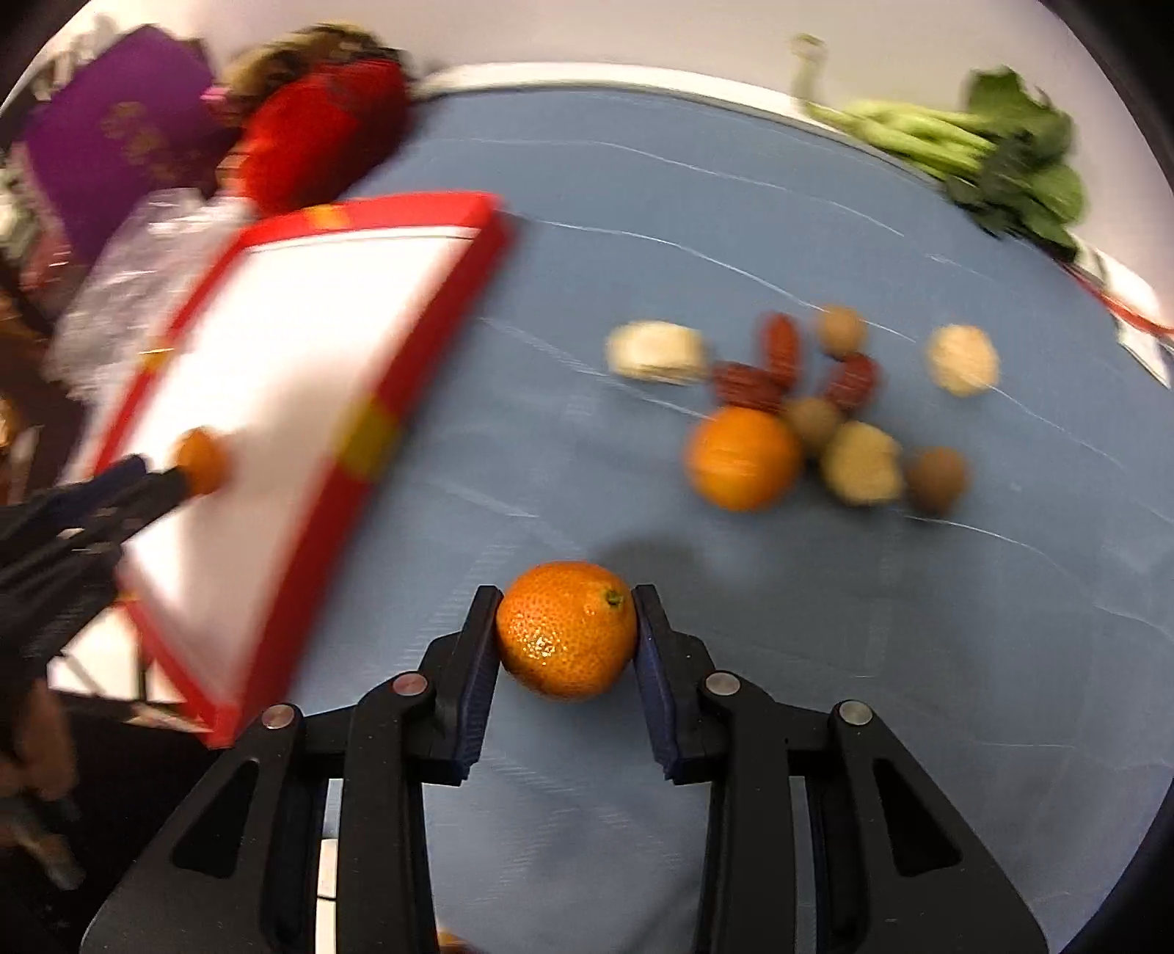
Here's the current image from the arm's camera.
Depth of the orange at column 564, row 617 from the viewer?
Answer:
It's about 4 inches away.
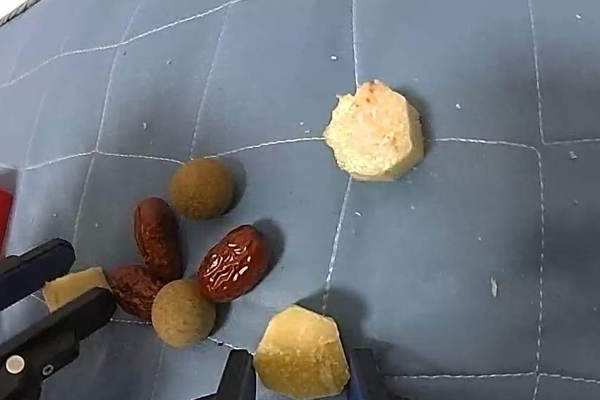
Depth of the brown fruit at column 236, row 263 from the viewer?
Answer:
It's about 5 inches away.
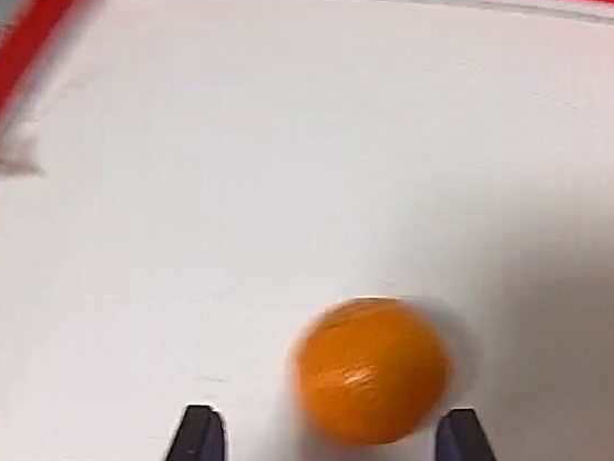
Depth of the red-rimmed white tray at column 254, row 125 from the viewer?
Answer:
It's about 9 inches away.
